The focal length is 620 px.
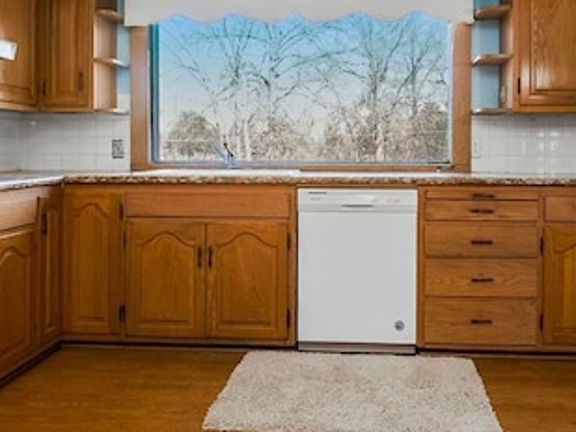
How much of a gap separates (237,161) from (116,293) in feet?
3.49

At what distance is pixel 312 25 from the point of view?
12.2 feet

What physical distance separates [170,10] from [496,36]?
1937mm

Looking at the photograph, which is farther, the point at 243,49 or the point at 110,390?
the point at 243,49

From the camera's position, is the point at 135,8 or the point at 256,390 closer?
the point at 256,390

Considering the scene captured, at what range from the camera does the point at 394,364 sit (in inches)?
120

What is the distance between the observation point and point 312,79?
147 inches

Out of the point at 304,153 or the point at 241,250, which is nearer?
the point at 241,250

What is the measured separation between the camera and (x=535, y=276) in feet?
10.1

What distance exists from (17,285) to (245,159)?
58.3 inches

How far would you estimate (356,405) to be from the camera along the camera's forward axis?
260 centimetres

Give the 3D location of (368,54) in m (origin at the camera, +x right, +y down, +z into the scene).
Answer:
(0.49, -0.99, 3.69)

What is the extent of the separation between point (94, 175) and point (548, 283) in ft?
7.85

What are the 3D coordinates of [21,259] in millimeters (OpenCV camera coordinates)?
(-1211, 188, 2949)

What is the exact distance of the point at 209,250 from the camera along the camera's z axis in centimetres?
325

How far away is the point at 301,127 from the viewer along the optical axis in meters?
3.79

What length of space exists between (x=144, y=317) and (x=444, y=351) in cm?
155

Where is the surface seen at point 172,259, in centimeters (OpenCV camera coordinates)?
(-59, 21, 328)

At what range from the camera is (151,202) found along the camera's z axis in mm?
3261

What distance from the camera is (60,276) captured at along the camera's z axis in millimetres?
3342

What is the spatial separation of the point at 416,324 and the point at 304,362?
0.59 m
